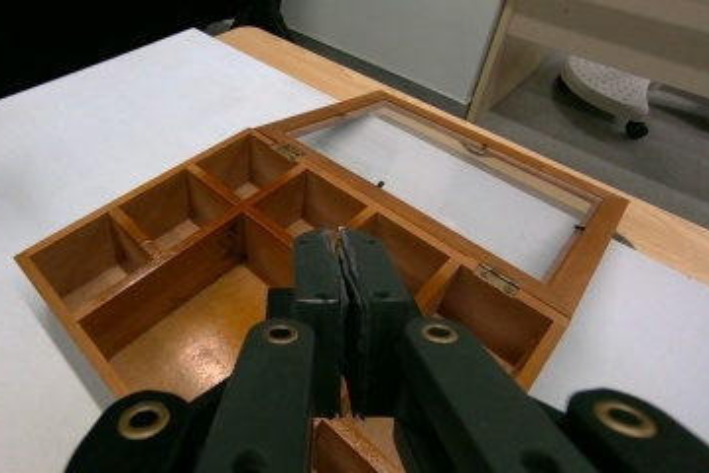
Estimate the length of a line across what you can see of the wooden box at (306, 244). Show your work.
Actual size ≈ 40.2 cm
Endpoints: (18, 255), (611, 234)
Apparent size = √((611 − 18)² + (255 − 234)²) = 593 px
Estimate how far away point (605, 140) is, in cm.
152.6
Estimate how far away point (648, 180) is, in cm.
138.7
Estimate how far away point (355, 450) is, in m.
0.19
